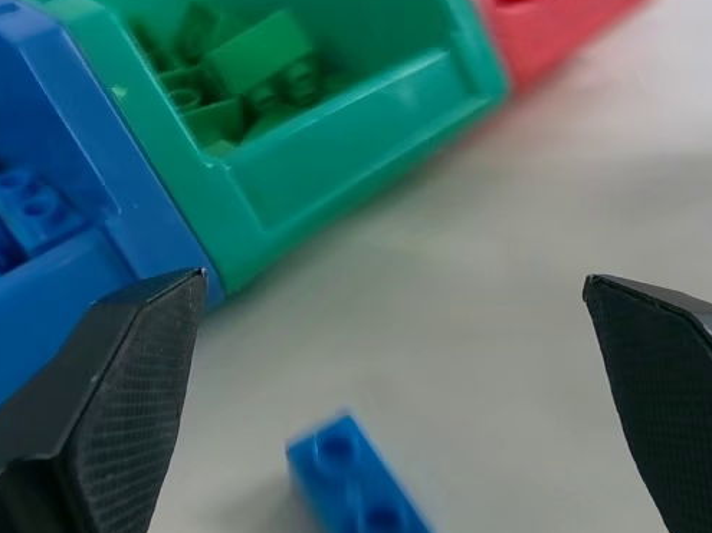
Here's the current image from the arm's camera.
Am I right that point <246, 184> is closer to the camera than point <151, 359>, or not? no
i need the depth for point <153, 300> Point <153, 300> sits about 0.077 meters away.
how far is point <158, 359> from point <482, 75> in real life About 0.168 meters.
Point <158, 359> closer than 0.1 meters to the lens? yes
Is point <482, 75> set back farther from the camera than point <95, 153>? yes
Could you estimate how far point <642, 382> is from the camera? The camera is 0.083 meters from point <642, 382>.
